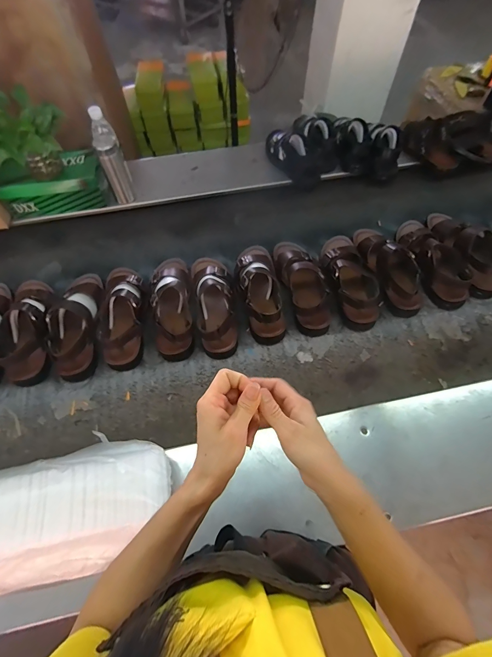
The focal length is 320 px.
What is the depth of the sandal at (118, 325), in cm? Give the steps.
Edge pixels: (122, 267), (120, 371)
Actual size: about 25.7 cm
Size in pixels = sqrt((122 - 120)^2 + (371 - 267)^2) = 104 px
Distance from the camera = focal length * actual size / size in pixels = 320 * 25.7 / 104 = 79.1 cm
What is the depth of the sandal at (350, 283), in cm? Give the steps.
Edge pixels: (333, 237), (371, 328)
Actual size: about 25.8 cm
Size in pixels = sqrt((371 - 333)^2 + (328 - 237)^2) = 99 px
Distance from the camera = focal length * actual size / size in pixels = 320 * 25.8 / 99 = 83.4 cm
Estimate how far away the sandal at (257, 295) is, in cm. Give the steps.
Edge pixels: (248, 247), (273, 344)
Actual size: about 25.7 cm
Size in pixels = sqrt((273 - 248)^2 + (344 - 247)^2) = 100 px
Distance from the camera = focal length * actual size / size in pixels = 320 * 25.7 / 100 = 82.2 cm
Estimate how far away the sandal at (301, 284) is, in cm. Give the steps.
Edge pixels: (286, 242), (324, 334)
Actual size: about 26.0 cm
Size in pixels = sqrt((324 - 286)^2 + (334 - 242)^2) = 100 px
Distance from the camera = focal length * actual size / size in pixels = 320 * 26.0 / 100 = 83.2 cm
